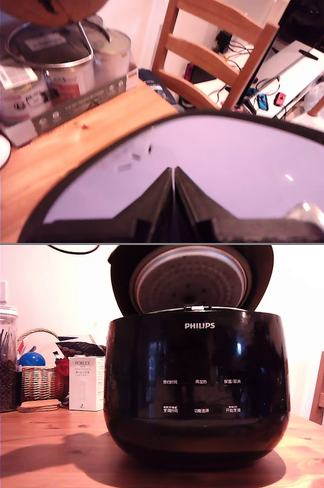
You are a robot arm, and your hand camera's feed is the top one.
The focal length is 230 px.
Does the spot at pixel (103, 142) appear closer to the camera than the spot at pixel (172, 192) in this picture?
No.

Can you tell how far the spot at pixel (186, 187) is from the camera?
Around 0.103m.

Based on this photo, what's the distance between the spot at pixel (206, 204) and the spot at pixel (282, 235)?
Around 0.038m.

